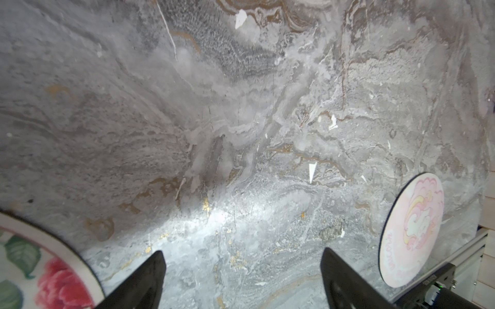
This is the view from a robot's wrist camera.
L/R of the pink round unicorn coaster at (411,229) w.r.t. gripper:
Right
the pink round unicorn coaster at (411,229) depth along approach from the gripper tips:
5 inches
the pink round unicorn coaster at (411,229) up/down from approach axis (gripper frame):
Down by 5 inches
